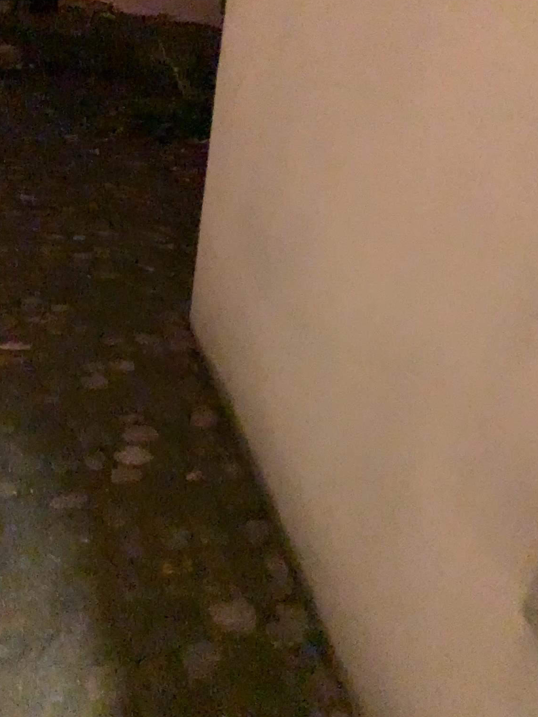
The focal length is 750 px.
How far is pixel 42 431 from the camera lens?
197cm

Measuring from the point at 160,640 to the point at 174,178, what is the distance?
3.10m

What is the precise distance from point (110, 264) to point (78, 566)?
5.33 feet

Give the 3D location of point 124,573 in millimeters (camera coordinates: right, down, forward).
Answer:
(-306, 455, 1608)

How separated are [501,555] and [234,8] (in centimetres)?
161

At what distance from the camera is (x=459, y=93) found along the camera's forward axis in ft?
3.35

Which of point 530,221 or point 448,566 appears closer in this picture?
point 530,221

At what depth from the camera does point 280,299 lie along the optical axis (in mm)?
1698

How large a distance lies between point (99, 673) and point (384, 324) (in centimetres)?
82

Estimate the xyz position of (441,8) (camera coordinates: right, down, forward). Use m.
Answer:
(0.24, -0.50, 1.05)

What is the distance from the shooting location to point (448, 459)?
108 cm

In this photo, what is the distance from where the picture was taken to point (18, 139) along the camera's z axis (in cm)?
429

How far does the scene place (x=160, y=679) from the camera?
140 cm

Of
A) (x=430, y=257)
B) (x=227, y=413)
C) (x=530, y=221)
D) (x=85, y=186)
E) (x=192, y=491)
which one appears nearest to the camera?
(x=530, y=221)

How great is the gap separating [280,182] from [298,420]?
1.76 ft

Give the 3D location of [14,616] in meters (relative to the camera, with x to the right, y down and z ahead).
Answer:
(-0.49, 0.50, 1.47)

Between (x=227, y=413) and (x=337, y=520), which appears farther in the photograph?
(x=227, y=413)

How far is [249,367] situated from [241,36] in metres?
0.87

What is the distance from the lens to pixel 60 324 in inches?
98.0

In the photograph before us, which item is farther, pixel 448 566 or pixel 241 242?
pixel 241 242

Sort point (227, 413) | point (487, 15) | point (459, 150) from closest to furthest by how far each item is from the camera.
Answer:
1. point (487, 15)
2. point (459, 150)
3. point (227, 413)

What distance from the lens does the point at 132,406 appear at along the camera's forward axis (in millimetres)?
2142

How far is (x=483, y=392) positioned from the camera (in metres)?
0.99
